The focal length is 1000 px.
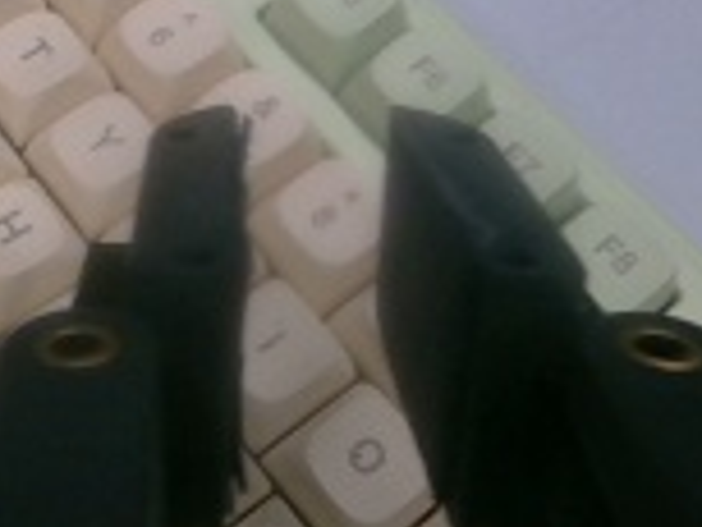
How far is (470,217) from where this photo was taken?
8.4 cm

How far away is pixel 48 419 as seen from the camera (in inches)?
2.55

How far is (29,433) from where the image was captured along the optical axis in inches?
2.50

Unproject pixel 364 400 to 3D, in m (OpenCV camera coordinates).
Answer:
(0.001, 0.017, 0.130)

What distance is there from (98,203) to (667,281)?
0.08m

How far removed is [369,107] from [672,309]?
53 millimetres

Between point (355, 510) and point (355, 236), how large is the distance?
0.120 ft

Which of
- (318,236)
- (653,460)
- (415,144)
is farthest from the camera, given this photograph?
(318,236)

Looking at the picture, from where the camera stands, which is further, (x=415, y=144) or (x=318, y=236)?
(x=318, y=236)

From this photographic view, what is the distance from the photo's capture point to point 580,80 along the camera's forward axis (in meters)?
0.21

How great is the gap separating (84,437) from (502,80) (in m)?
0.11

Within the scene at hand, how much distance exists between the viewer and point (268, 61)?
15.7cm

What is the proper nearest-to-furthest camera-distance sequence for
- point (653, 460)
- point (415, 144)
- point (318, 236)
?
point (653, 460)
point (415, 144)
point (318, 236)

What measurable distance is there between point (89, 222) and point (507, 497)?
7.6cm

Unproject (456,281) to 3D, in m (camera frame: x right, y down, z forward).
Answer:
(0.008, 0.001, 0.082)

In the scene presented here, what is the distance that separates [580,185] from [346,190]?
0.112ft

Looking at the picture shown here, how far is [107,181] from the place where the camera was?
137 mm

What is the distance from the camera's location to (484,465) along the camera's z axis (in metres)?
0.08

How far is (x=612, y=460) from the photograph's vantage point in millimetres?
69

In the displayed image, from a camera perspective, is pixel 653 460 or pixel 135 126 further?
pixel 135 126

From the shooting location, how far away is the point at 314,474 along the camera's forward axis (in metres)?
0.12

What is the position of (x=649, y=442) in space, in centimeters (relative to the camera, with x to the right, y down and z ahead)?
(1.8, 1.1, 6.6)
